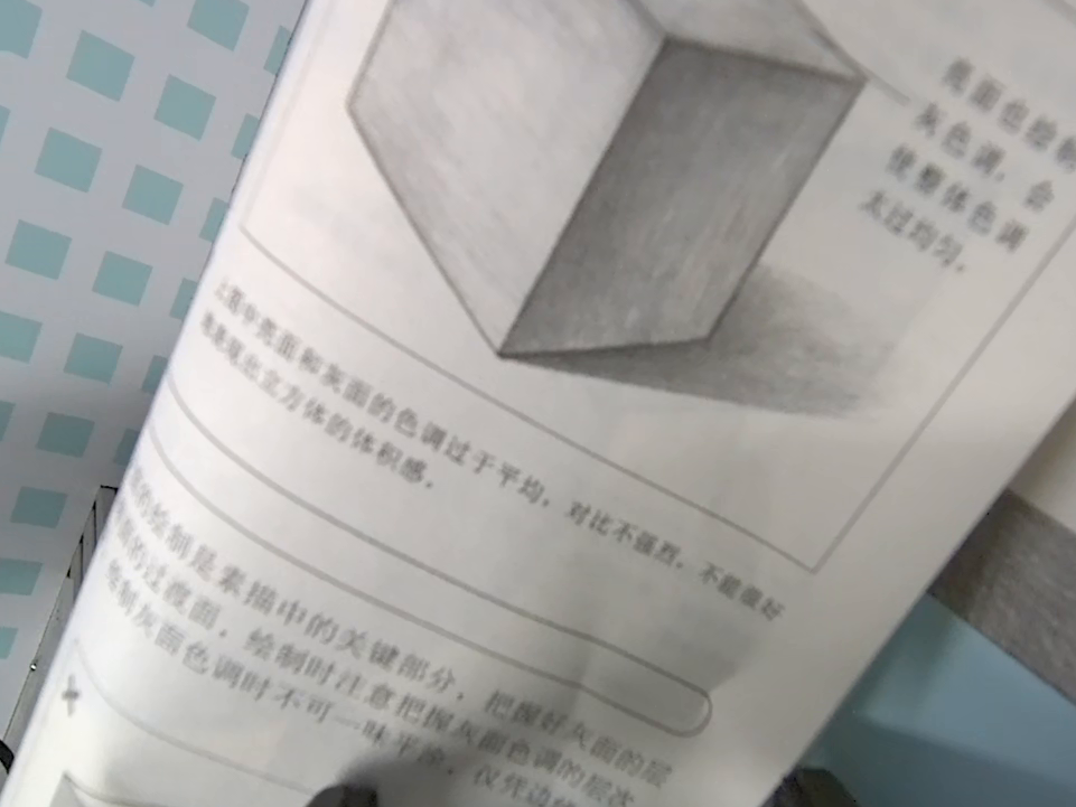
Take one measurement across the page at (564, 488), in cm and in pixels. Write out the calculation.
Actual size ~ 9.3 cm
Opposite edges: (223, 234), (841, 696)
Apparent size = sqrt((841 - 223)**2 + (696 - 234)**2) = 772 px
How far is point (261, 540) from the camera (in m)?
0.090
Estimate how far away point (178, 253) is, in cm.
53.9
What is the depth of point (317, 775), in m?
0.099
